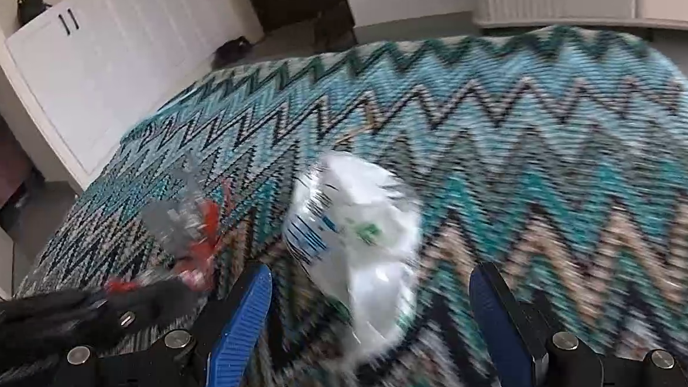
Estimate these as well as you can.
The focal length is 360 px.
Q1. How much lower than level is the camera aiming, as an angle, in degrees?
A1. 41

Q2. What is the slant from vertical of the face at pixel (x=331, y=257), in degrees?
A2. 51

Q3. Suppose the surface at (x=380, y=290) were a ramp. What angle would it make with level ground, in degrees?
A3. 49

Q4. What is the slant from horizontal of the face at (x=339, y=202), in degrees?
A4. 10

